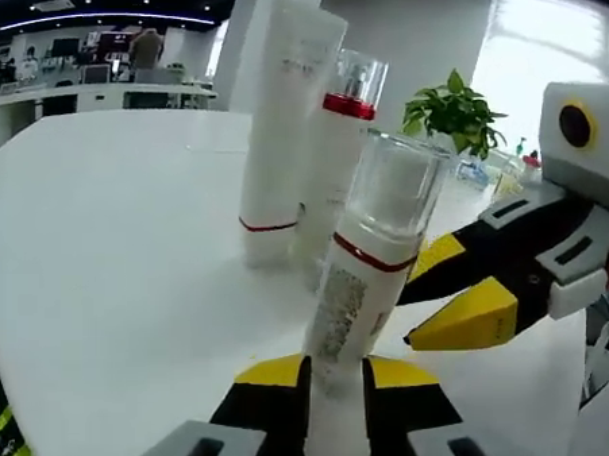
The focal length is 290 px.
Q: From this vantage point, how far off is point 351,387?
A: 0.13 m.
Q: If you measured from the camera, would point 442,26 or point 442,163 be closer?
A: Point 442,163.
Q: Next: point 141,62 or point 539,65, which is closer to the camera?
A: Point 539,65.
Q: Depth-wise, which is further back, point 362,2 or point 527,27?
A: Point 362,2.
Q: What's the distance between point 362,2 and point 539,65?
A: 2.13 m.
